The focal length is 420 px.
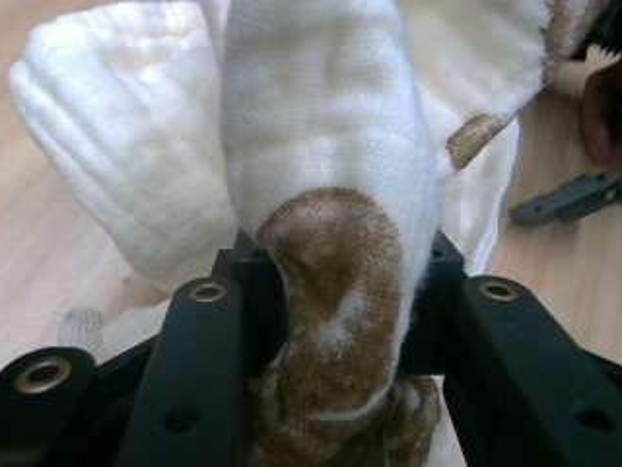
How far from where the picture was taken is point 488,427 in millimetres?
63

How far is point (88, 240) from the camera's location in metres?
0.160

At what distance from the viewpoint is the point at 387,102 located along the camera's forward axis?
69mm

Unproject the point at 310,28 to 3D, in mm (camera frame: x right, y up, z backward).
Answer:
(0, 33, -67)

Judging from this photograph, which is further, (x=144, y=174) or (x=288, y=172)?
(x=144, y=174)

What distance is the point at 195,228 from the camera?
11.2cm

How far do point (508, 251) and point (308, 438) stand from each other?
16.7 centimetres

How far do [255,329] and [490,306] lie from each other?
0.043 meters

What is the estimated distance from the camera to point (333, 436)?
0.072 meters

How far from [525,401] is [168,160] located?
3.87 inches

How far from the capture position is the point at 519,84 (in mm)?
83

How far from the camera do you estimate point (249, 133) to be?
2.89 inches

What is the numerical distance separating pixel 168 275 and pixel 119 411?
0.064 meters

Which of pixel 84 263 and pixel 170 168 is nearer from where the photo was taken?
pixel 170 168

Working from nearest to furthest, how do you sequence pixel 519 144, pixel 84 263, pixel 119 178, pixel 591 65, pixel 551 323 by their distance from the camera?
pixel 551 323 → pixel 119 178 → pixel 84 263 → pixel 519 144 → pixel 591 65

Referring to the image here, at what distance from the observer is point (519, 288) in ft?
0.251

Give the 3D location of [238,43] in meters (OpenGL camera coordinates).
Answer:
(-0.012, 0.031, -0.069)

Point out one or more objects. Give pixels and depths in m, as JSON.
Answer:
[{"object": "cloth", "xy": [323, 195], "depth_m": 0.069}]
